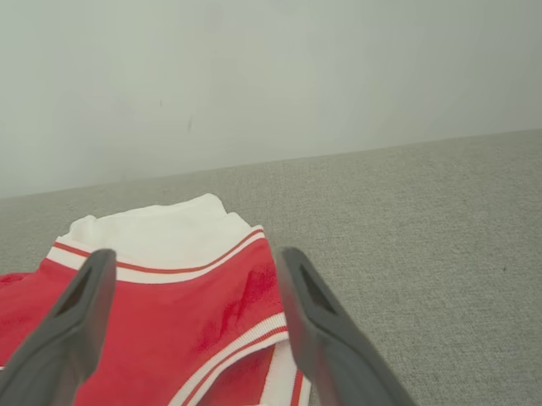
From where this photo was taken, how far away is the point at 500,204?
Close to 11.7 in.
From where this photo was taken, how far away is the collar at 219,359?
Close to 7.3 in.
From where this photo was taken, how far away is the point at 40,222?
Close to 13.1 in.
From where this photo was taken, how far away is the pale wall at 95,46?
Close to 18.6 in.
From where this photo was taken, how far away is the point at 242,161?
Close to 21.8 in.
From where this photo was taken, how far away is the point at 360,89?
Close to 20.1 in.
